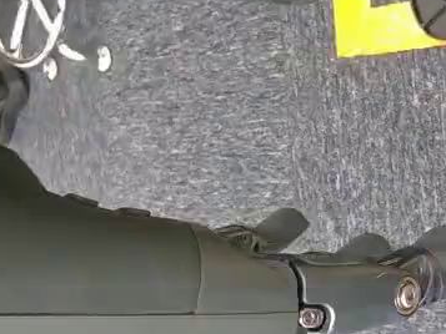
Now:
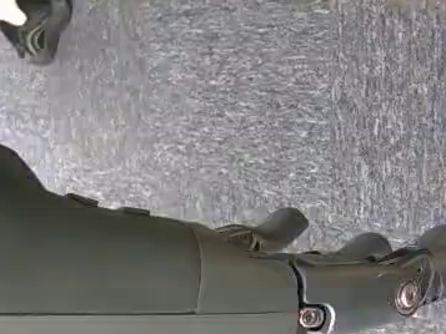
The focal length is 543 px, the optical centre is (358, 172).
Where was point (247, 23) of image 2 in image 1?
[206, 91]
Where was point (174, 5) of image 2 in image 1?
[132, 79]
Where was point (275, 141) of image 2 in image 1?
[240, 204]
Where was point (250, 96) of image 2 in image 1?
[212, 162]
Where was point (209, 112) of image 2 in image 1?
[172, 181]
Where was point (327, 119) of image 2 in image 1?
[290, 178]
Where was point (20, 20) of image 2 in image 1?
out of view
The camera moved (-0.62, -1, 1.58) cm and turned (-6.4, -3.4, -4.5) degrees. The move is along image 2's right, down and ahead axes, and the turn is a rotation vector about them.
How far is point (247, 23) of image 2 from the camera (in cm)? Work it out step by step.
Same point in image 1: (206, 91)
Lens distortion: small
Without the rotation = (206, 91) rotated by (6.4, 3.4, 4.5) degrees = (246, 19)
Disparity in y = 19 - 23 = -4 px, too small to triangulate
Depth ≈ 89.9 cm
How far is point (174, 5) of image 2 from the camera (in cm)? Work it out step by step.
Same point in image 1: (132, 79)
Lens distortion: small
Without the rotation = (132, 79) rotated by (6.4, 3.4, 4.5) degrees = (174, 1)
Disparity in y = 1 - 5 = -4 px, too small to triangulate
Depth ≈ 101.4 cm
